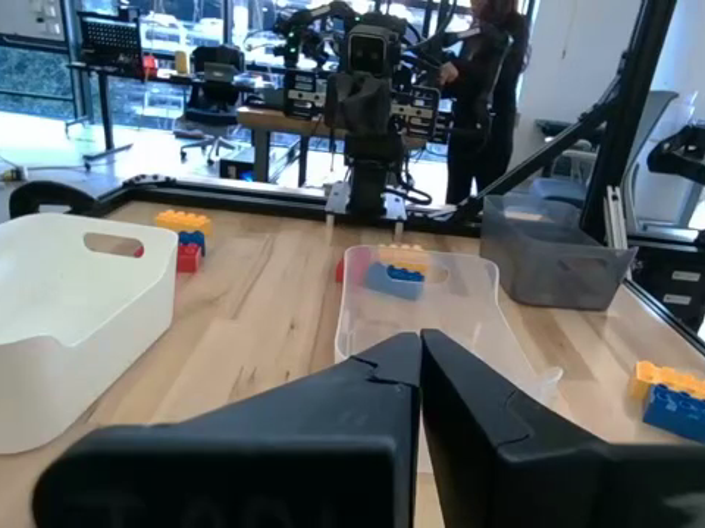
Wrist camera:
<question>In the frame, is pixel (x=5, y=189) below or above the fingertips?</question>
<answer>above</answer>
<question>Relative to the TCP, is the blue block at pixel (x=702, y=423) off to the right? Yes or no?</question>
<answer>yes</answer>
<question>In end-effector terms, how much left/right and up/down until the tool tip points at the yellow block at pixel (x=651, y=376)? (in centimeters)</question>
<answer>23.2 centimetres right, 17.4 centimetres down</answer>
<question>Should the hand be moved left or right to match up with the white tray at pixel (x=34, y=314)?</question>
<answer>left</answer>
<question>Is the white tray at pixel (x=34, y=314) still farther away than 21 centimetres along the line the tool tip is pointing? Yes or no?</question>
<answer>yes</answer>
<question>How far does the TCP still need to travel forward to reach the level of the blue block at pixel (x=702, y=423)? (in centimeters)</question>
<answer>20.1 centimetres</answer>
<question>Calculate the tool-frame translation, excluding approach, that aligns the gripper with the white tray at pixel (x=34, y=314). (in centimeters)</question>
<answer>30.1 centimetres left, 11.9 centimetres down</answer>
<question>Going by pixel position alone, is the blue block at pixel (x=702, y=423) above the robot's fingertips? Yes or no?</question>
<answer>no</answer>
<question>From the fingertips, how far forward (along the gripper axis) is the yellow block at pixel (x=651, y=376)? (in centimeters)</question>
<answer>26.0 centimetres</answer>
